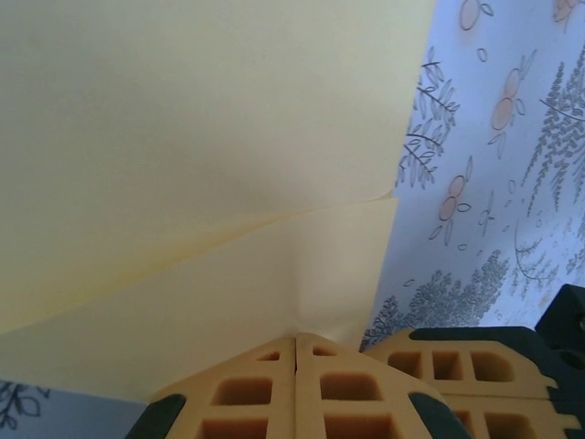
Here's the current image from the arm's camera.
Question: If I'm looking through this camera, how far away is the surface at (47,199)?
Answer: 0.050 m

Question: Find the distance between the surface at (187,261) and the camera.
Answer: 0.066 m

Question: Let me check the distance from the paper at (202,137) to the surface at (47,199).
Answer: 0.025 m

Question: Is the surface at (435,211) more distant from the camera than 0.05 m?
Answer: Yes

Question: What's the camera depth reading for the paper at (202,137)?
Answer: 0.061 m

